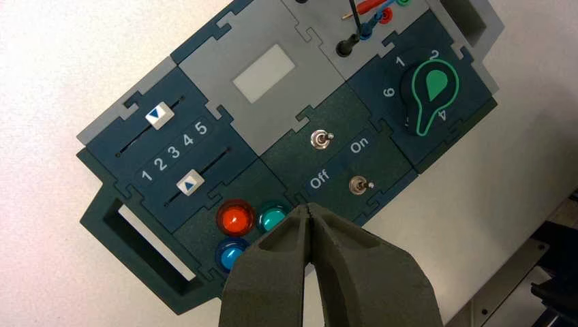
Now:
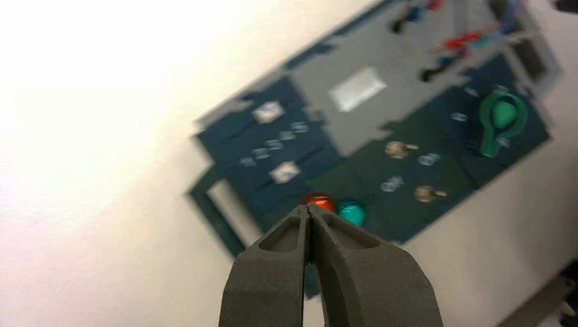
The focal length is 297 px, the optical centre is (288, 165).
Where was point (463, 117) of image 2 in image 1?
[390, 91]
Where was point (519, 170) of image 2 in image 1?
[474, 139]
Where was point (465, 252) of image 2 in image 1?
[424, 235]
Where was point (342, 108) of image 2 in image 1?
[247, 99]
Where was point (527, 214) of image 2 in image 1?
[487, 186]
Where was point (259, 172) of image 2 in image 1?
[163, 186]
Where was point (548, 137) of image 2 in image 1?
[492, 104]
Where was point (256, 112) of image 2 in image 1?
[147, 116]
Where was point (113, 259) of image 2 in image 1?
[37, 294]
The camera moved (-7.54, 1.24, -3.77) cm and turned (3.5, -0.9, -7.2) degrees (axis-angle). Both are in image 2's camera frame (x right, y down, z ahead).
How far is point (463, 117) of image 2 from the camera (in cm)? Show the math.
In image 1: (390, 91)
Lens distortion: small
With the camera's turn undone = (390, 91) rotated by (-3.5, 0.9, 7.2) degrees = (401, 123)
Shift in x = 401 - 463 = -62 px
Pixels from centre = 401 - 288 = 113 px
Depth = (focal length * move right - pixels from centre * move ahead) / shift = (297 * (-7.54) - 113 * (-3.77)) / (-62) = (-2239.38 - (-426.01)) / (-62) = -1813.37 / (-62) = 29.2 cm
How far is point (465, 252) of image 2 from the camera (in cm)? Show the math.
In image 1: (424, 235)
Lens distortion: small
With the camera's turn undone = (424, 235) rotated by (-3.5, 0.9, 7.2) degrees = (421, 272)
Shift in x = 421 - 465 = -44 px
Pixels from centre = 421 - 288 = 133 px
Depth = (focal length * move right - pixels from centre * move ahead) / shift = (297 * (-7.54) - 133 * (-3.77)) / (-44) = (-2239.38 - (-501.41)) / (-44) = -1737.97 / (-44) = 39.5 cm
